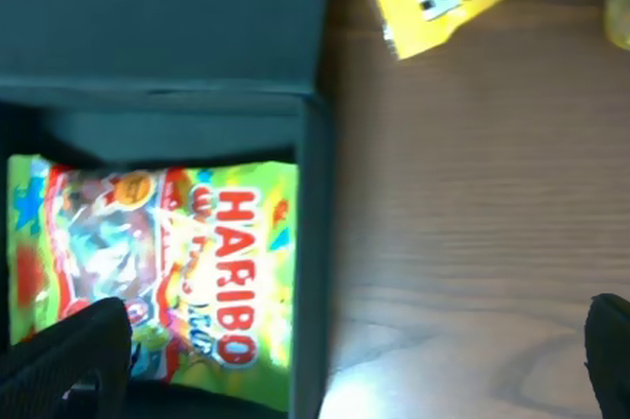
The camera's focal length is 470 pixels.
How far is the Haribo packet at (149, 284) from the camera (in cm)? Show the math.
Physical size ~ 12.6 cm
Edges: (147, 379), (153, 171)
Size in the image = sqrt((153 - 147)**2 + (379 - 171)**2) = 208 px
Distance = focal length * physical size / size in the image = 470 * 12.6 / 208 = 28.5 cm
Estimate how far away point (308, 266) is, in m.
0.224
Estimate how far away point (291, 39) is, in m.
0.218
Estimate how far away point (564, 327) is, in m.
0.275
